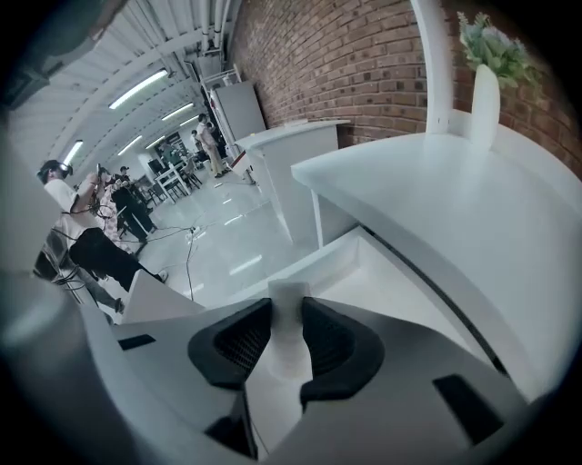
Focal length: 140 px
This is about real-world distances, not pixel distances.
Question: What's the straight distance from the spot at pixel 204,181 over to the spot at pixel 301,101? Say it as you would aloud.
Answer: three hundred thirty-four centimetres

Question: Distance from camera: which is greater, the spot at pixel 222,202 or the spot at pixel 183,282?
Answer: the spot at pixel 222,202

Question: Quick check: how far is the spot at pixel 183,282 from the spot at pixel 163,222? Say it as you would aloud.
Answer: one hundred eighty-seven centimetres

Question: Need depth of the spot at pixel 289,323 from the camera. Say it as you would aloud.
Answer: ten centimetres

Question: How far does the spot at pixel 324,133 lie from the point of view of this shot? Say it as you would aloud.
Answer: sixty-four centimetres

